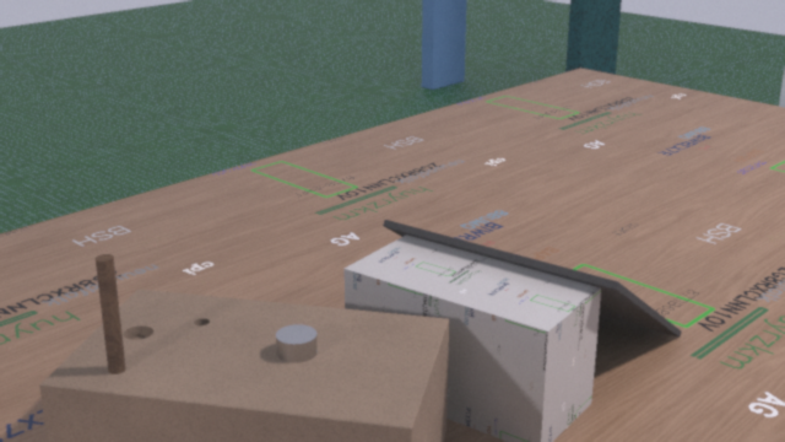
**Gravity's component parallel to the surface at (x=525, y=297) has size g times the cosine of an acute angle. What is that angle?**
90 degrees

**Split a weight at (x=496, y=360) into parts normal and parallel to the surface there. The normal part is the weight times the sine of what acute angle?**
0 degrees

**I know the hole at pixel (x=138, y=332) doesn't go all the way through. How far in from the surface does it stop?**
0.6 centimetres

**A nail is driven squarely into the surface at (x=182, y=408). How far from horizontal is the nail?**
1 degree

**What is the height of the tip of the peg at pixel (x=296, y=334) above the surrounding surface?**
1.0 centimetres

